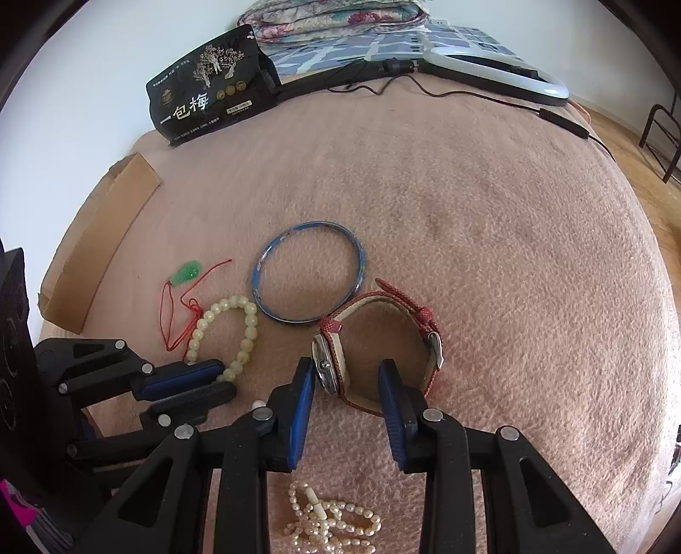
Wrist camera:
The depth of the spot at pixel 293,319 is 14.5 cm.
In this image, the depth of the spot at pixel 358,118 is roughly 22.9 cm.
For the spot at pixel 442,253 versus the spot at pixel 117,277, closer to the camera is the spot at pixel 442,253.
